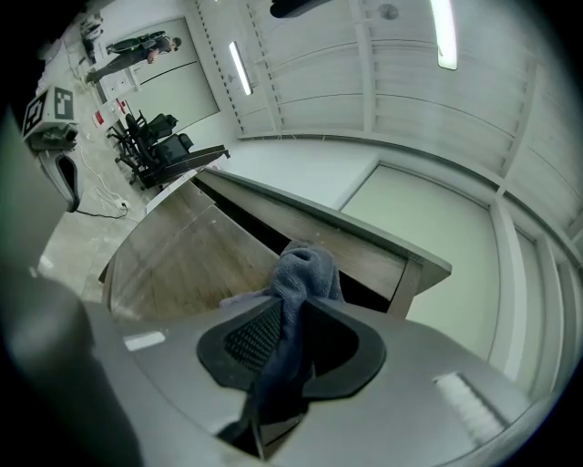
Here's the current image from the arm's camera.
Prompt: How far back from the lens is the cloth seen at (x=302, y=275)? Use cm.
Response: 10.3 cm

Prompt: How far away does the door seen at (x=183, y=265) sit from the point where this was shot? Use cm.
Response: 18.5 cm

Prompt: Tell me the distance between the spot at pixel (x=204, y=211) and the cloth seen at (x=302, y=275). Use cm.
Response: 29.0 cm

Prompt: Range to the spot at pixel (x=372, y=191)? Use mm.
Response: 1199 mm

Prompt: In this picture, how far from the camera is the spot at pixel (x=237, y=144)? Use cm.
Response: 321.0 cm

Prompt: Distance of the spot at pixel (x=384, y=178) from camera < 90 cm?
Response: no

